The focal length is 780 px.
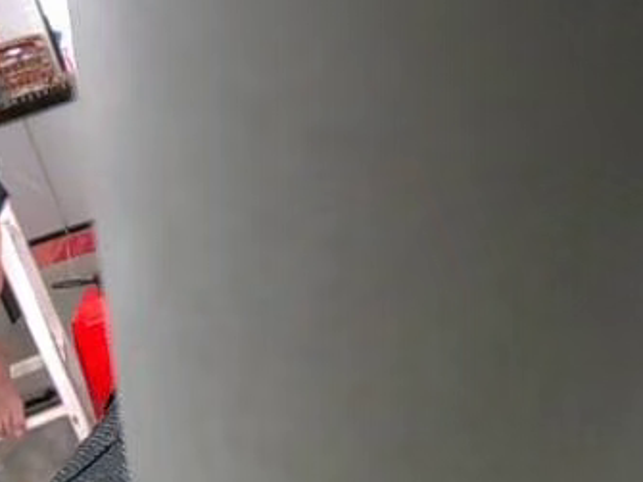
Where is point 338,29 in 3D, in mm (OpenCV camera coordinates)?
(1, -11, 39)

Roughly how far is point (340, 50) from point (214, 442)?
2.7 cm

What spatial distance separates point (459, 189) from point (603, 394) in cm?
1.6

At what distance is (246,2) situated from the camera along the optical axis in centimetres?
4.0

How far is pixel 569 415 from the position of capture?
46 millimetres

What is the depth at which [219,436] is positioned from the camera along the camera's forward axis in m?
0.051

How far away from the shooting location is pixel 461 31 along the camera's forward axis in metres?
0.038

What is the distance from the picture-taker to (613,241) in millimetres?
42

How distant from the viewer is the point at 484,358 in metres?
0.045

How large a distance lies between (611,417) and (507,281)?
1.1 centimetres

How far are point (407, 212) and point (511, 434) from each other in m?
0.016

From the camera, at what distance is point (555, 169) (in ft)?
0.133

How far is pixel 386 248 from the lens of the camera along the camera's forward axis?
0.043m

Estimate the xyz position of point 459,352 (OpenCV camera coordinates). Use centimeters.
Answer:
(0.8, 0.6, 4.5)

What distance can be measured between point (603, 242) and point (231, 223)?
0.068 ft

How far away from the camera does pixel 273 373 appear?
0.048 meters

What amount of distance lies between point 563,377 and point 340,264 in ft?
0.048

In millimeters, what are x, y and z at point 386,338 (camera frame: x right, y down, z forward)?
(4, 6, 45)
